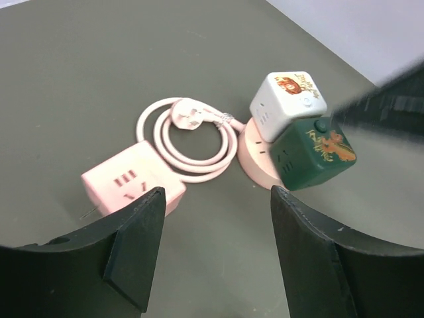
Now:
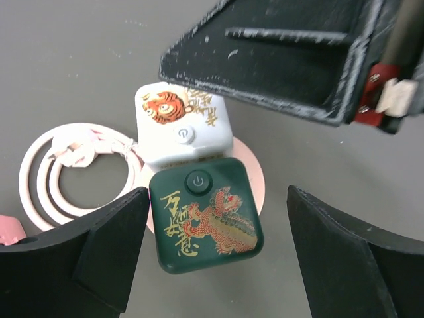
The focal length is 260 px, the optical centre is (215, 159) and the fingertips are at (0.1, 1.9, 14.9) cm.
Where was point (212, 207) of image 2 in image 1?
[331, 139]
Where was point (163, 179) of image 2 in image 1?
[302, 123]
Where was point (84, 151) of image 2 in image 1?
[196, 117]
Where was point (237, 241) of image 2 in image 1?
[347, 155]
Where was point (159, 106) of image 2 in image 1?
[286, 84]
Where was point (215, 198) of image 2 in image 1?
[331, 135]
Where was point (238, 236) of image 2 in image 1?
[347, 153]
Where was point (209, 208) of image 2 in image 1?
[330, 139]
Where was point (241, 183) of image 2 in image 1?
[338, 129]
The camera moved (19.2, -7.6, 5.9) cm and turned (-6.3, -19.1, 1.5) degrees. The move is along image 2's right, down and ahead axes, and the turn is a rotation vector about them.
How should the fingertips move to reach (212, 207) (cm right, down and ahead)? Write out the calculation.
Same point in image 1: (331, 139)
Lens distortion: small
Without the rotation = (331, 139) rotated by (6.3, 19.1, -1.5) degrees = (461, 95)
Parallax in x = 461 - 212 = 249 px
Pixels from centre = 461 - 215 = 246 px
Depth = (focal length * move right - pixels from centre * move ahead) / parallax = (260 * 19.2 - 246 * 5.9) / 249 = (4992 - 1451.4) / 249 = 3540.6 / 249 = 14.2 cm
Right of the camera = (x - centre x) * depth / focal length = (212 - 215) * 14.2 / 260 = -0.2 cm
Down from the camera = (y - centre y) * depth / focal length = (207 - 159) * 14.2 / 260 = 2.6 cm
Offset = (right, down, depth) - fingertips = (-0.2, 2.6, 14.2) - (0.1, 1.9, 14.9) = (-0.3, 0.7, -0.7) cm
Is that point where the fingertips would close? yes
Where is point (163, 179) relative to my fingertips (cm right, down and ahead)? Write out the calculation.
Same point in image 1: (302, 123)
Lens distortion: small
Without the rotation = (302, 123) rotated by (6.3, 19.1, -1.5) degrees = (418, 79)
Parallax in x = 418 - 163 = 255 px
Pixels from centre = 418 - 215 = 203 px
Depth = (focal length * move right - pixels from centre * move ahead) / parallax = (260 * 19.2 - 203 * 5.9) / 255 = (4992 - 1197.7) / 255 = 3794.3 / 255 = 14.9 cm
Right of the camera = (x - centre x) * depth / focal length = (163 - 215) * 14.9 / 260 = -3.0 cm
Down from the camera = (y - centre y) * depth / focal length = (179 - 159) * 14.9 / 260 = 1.1 cm
Offset = (right, down, depth) - fingertips = (-3.0, 1.1, 14.9) - (0.1, 1.9, 14.9) = (-3.1, -0.8, 0.0) cm
Is that point where the fingertips would close? maybe
